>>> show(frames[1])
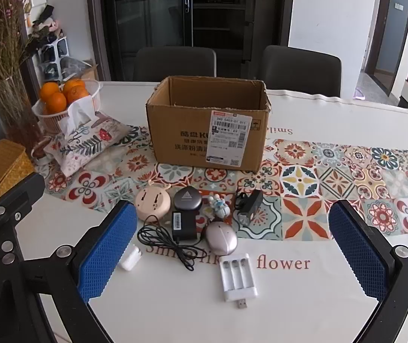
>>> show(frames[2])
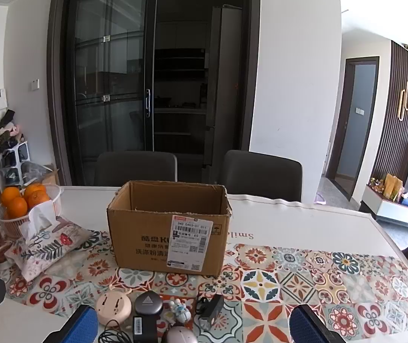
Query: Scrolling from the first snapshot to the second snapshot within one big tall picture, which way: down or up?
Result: up
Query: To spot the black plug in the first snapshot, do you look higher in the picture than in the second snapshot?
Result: yes
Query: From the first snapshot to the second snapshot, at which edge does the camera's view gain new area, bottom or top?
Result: top
